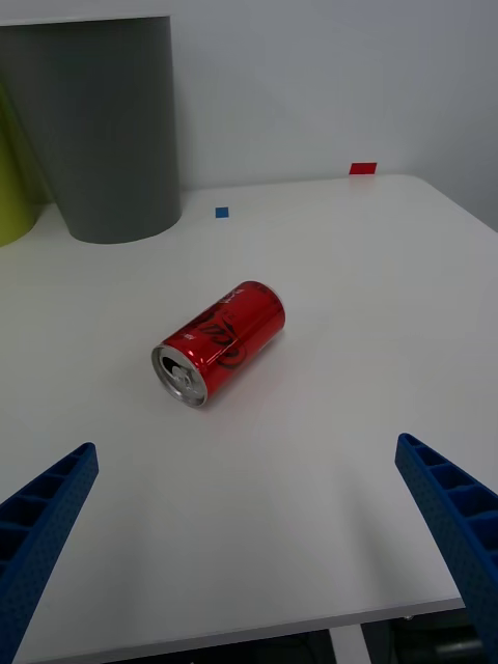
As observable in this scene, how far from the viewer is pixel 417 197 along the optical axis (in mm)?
600

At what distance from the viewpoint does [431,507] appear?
112 mm

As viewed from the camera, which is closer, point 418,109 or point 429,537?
point 429,537

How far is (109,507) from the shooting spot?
9.42 inches

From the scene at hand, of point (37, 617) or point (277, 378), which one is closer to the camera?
point (37, 617)

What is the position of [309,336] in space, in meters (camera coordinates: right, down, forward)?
(0.056, 0.001, 0.356)

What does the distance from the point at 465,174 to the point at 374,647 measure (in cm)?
73.2

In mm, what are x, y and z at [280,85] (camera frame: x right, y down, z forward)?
(52, -362, 586)

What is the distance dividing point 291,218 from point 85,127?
0.893 feet

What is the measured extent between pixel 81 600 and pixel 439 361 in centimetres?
29.0

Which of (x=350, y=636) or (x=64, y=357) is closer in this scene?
(x=350, y=636)

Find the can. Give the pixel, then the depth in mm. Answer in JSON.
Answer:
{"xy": [219, 341], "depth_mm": 284}

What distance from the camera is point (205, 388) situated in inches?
10.76

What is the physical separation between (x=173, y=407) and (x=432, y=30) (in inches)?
24.74

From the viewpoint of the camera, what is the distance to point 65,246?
51.7cm

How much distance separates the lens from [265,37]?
0.548m

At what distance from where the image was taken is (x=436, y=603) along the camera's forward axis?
0.639 ft

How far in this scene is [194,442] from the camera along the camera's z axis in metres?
0.274
